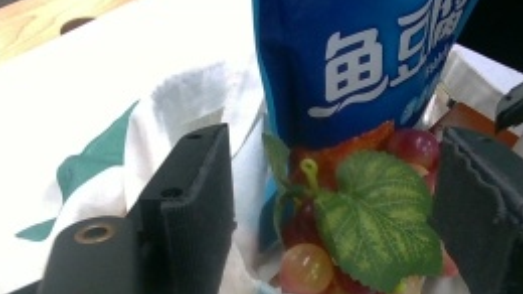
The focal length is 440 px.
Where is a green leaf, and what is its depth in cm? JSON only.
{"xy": [381, 238], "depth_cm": 16.2}
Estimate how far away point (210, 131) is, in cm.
10.8
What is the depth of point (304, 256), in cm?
16.5
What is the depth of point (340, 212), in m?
0.16
